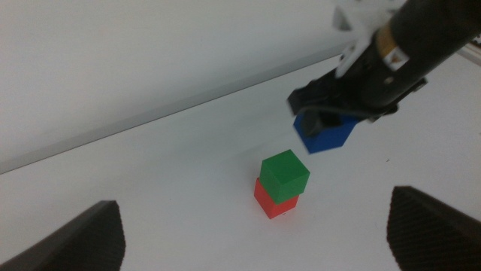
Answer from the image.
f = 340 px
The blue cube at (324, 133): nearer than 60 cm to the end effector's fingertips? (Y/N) Y.
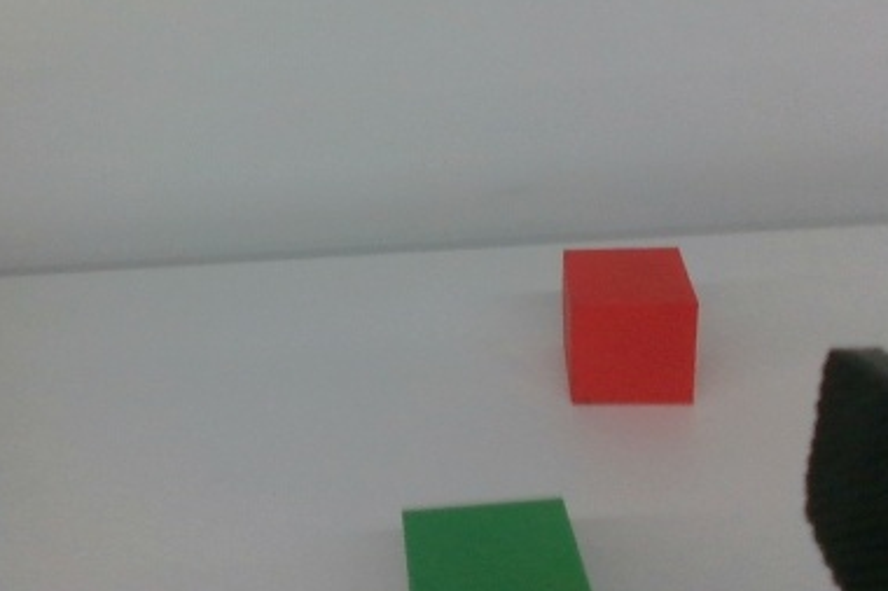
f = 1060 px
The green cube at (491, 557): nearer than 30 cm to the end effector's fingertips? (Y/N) Y.
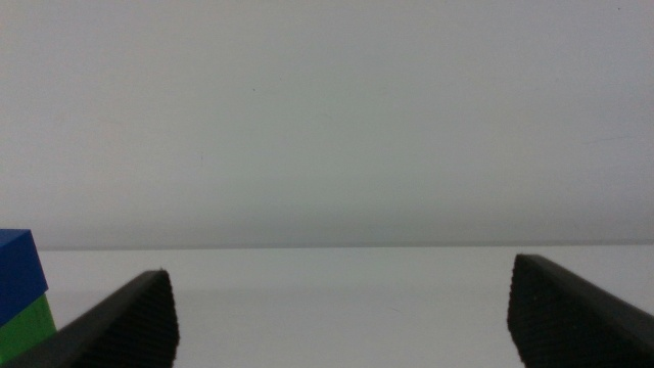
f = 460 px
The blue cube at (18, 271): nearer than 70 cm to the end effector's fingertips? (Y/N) Y.
